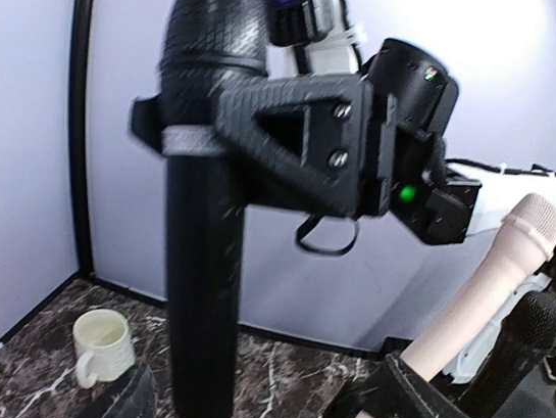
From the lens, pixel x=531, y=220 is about 21 centimetres away.
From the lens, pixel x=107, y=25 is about 56 centimetres away.
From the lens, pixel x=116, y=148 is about 66 centimetres away.
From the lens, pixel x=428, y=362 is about 23 centimetres away.
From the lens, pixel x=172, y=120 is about 12 centimetres away.
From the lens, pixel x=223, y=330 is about 14 centimetres away.
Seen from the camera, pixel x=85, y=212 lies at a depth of 71 centimetres.
